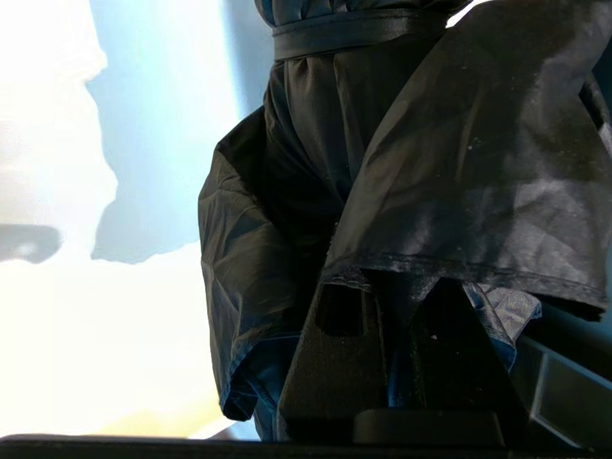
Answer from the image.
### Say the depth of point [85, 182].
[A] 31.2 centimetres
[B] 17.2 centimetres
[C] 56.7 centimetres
[A]

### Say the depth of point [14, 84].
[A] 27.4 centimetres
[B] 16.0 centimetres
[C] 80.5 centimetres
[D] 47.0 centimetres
[A]

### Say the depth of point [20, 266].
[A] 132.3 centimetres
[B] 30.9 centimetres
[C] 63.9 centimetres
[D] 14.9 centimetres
[B]

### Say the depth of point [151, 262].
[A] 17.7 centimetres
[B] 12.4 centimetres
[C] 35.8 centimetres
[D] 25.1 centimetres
[C]

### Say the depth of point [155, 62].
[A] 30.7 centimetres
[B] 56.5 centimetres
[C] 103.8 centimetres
[A]

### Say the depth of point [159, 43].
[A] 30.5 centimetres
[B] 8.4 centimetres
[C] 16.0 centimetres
[A]

